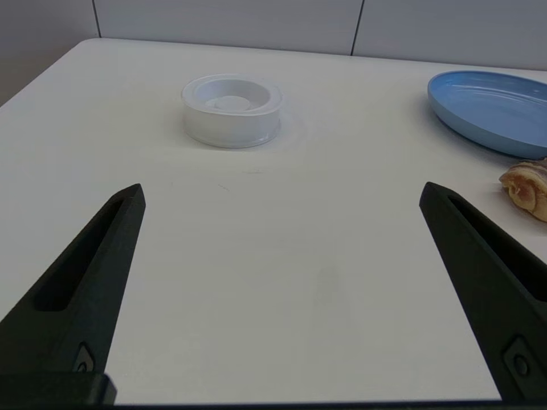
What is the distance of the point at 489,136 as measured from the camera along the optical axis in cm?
37.3

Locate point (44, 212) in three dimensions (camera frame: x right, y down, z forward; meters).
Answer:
(-0.174, 0.006, 0.271)

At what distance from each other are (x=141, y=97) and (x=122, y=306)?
0.947 ft

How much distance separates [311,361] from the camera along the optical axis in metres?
0.202

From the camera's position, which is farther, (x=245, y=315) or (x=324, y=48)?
(x=324, y=48)

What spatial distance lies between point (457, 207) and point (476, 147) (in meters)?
0.338

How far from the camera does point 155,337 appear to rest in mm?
204

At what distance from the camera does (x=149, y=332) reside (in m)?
0.206

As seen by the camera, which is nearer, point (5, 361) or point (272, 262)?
point (5, 361)

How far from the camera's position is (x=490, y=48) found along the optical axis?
591 millimetres

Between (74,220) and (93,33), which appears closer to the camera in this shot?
(74,220)

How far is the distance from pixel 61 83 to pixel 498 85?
1.834ft

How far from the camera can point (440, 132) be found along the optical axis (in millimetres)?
418

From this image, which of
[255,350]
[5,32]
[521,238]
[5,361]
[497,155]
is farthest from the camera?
[5,32]

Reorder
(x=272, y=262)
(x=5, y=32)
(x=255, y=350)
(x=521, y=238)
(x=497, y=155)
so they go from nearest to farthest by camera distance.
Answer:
(x=255, y=350) → (x=272, y=262) → (x=521, y=238) → (x=497, y=155) → (x=5, y=32)

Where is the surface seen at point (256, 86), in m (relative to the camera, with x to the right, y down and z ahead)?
(-0.019, -0.128, 0.399)

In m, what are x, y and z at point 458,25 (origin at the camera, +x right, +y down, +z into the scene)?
(0.280, -0.272, 0.569)

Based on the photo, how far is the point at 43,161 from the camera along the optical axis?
317 mm

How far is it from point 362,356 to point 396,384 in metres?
0.022

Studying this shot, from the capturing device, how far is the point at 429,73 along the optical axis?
0.560 metres

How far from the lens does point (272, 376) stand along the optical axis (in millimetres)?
194

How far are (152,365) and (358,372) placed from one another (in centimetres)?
11.1

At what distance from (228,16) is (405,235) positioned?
0.442 metres
